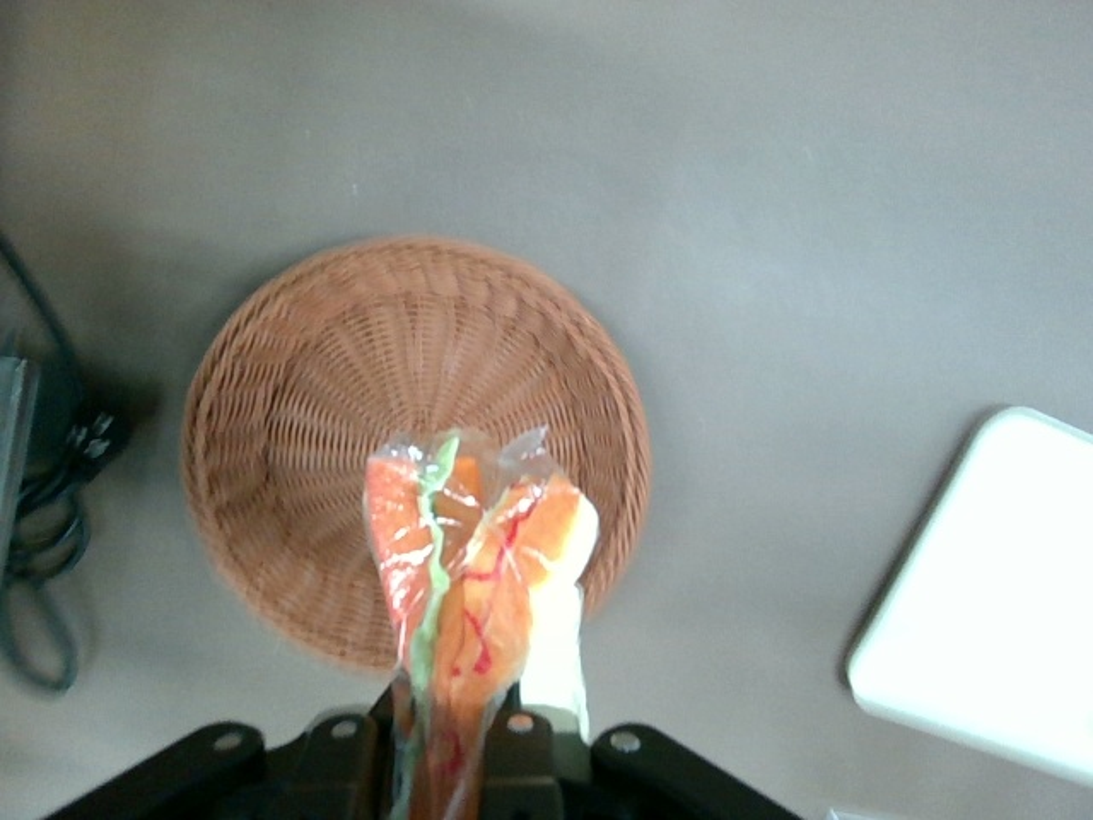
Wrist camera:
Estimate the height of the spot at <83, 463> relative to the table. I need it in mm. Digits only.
19
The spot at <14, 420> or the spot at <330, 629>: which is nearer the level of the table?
spot at <330, 629>
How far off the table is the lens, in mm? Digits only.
449
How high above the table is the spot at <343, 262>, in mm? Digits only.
47
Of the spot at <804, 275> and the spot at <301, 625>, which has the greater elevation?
spot at <301, 625>
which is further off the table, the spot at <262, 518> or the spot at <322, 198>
spot at <262, 518>
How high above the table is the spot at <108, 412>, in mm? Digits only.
17
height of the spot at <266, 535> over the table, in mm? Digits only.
25
